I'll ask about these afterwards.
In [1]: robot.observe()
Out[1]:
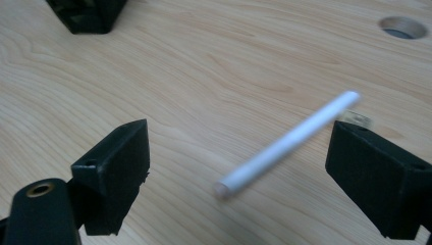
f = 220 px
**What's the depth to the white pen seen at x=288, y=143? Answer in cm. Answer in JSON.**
{"result_cm": 16.2}

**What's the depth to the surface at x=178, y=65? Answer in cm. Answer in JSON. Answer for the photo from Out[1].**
{"result_cm": 23.6}

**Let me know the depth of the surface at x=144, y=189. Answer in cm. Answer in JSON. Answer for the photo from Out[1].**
{"result_cm": 15.7}

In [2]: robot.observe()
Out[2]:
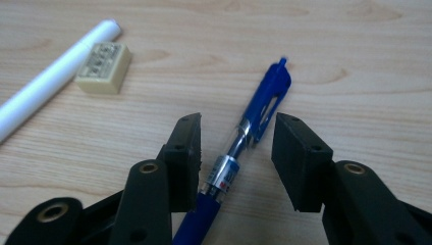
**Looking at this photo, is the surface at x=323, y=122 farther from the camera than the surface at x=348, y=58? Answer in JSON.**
{"result": false}

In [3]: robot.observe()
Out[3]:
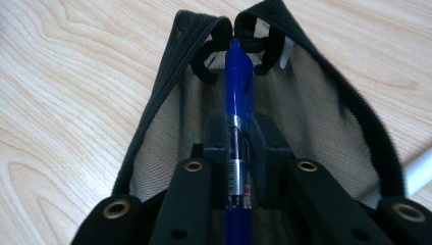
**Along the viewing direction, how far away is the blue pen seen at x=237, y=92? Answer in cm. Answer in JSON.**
{"result_cm": 11.6}

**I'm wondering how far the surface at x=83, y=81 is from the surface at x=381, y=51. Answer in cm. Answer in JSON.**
{"result_cm": 24.4}

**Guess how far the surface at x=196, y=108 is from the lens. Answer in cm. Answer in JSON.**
{"result_cm": 16.6}

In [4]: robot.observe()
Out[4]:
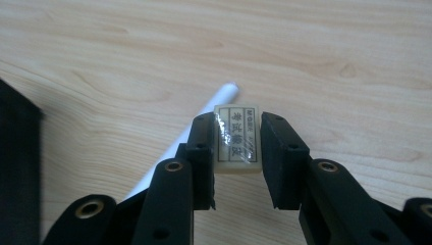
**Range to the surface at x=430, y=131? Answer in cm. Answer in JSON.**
{"result_cm": 14.6}

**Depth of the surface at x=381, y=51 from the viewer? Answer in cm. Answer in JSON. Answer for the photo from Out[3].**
{"result_cm": 17.1}

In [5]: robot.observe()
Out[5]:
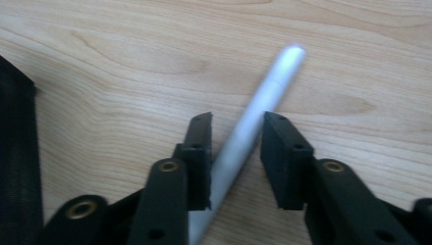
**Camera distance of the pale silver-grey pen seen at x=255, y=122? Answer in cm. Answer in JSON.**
{"result_cm": 9.6}

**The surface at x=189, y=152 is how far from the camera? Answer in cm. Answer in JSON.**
{"result_cm": 7.0}

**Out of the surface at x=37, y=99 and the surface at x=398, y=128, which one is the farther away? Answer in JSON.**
{"result": "surface at x=37, y=99"}

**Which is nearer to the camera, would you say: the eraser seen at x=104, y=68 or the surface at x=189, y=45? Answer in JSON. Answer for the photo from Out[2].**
{"result": "eraser seen at x=104, y=68"}

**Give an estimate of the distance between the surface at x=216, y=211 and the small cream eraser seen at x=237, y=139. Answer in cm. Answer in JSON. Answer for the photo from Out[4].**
{"result_cm": 5.7}

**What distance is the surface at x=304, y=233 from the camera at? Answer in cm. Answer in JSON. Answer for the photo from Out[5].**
{"result_cm": 9.6}

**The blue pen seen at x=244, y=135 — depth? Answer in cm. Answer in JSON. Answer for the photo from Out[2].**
{"result_cm": 11.3}

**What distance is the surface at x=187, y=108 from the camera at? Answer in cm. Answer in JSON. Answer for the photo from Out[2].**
{"result_cm": 13.0}

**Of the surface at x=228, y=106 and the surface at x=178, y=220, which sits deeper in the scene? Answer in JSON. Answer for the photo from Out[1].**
{"result": "surface at x=228, y=106"}

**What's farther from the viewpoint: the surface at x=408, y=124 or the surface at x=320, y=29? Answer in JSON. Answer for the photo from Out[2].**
{"result": "surface at x=320, y=29"}

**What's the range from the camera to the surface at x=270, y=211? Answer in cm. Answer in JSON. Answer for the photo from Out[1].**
{"result_cm": 14.4}

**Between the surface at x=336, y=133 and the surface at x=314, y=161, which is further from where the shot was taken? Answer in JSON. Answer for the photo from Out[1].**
{"result": "surface at x=314, y=161"}

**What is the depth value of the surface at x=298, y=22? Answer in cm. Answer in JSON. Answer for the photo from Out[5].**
{"result_cm": 14.0}

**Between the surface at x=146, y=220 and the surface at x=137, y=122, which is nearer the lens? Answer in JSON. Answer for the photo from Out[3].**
{"result": "surface at x=146, y=220"}

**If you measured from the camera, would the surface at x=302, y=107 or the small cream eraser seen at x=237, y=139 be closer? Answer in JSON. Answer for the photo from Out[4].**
{"result": "small cream eraser seen at x=237, y=139"}

